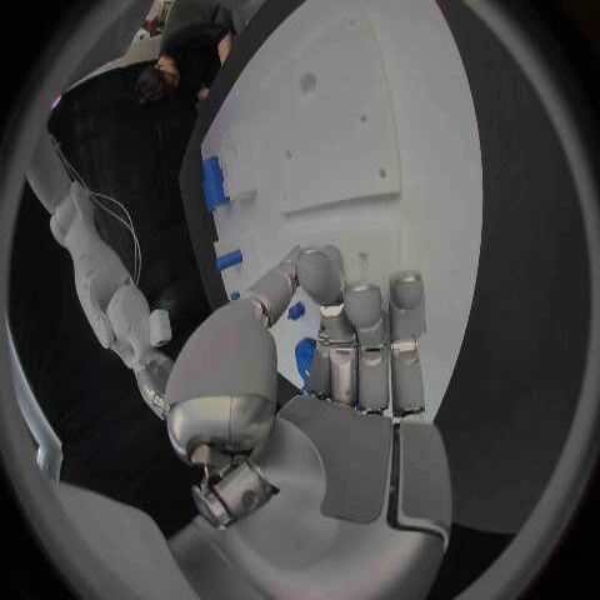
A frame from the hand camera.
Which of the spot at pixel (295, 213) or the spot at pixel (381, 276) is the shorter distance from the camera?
The spot at pixel (381, 276)
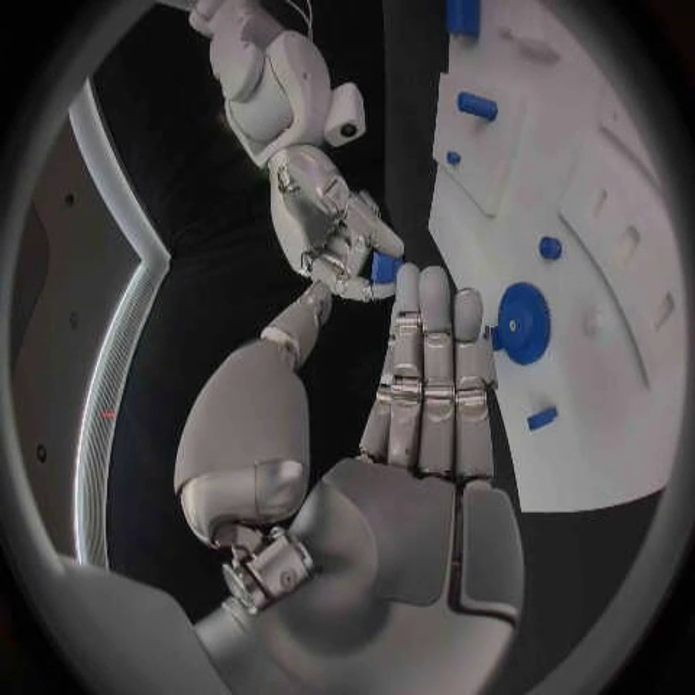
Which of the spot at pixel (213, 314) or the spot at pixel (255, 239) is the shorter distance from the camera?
The spot at pixel (213, 314)
